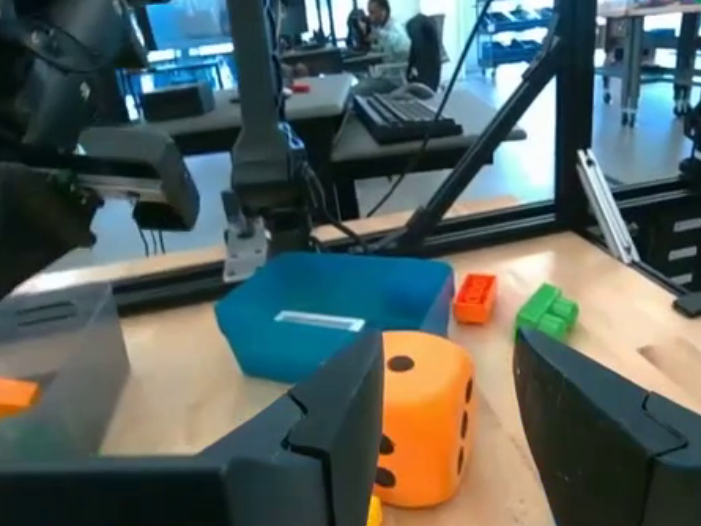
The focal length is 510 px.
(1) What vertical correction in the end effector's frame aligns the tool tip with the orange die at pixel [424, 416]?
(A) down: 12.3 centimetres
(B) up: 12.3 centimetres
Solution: A
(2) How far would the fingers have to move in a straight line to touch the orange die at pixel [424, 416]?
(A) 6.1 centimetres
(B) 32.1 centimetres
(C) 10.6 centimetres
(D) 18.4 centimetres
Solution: D
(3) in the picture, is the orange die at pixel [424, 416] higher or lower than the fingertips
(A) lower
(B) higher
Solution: A
